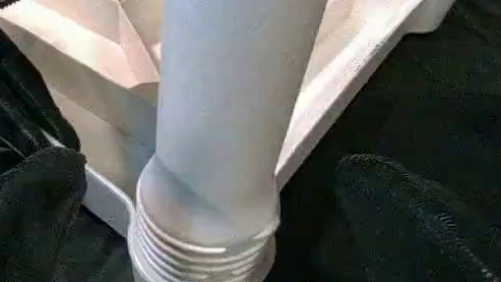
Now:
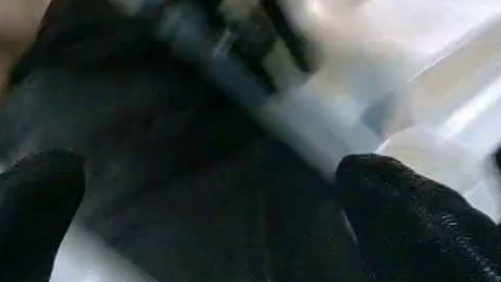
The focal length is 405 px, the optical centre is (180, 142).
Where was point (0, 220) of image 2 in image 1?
on the gripper
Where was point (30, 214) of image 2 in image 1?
on the gripper
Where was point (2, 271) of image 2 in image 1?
on the gripper
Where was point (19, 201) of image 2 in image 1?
on the gripper
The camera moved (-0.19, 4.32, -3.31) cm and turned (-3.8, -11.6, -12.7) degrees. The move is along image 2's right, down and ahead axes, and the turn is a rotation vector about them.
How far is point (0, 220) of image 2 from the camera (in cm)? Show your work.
Match in image 1: it moves with the camera, so can't triangulate
Estimated depth ≈ 6.8 cm
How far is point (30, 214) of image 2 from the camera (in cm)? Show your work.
Match in image 1: it moves with the camera, so can't triangulate
Estimated depth ≈ 7.5 cm
